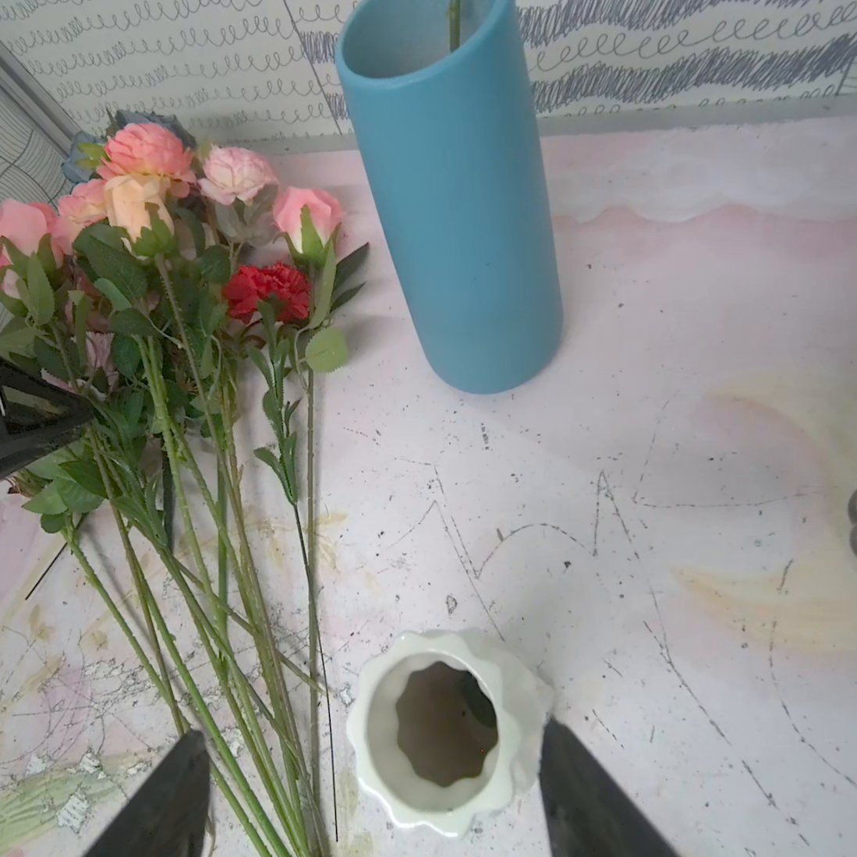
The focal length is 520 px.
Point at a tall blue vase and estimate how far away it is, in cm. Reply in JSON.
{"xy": [440, 111], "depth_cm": 20.1}
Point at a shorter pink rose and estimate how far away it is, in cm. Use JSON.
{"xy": [294, 200], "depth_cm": 43.5}
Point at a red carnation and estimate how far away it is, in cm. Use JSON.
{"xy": [278, 281], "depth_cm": 40.6}
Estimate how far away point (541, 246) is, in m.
0.283
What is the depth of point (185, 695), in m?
0.382
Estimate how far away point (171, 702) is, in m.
0.372
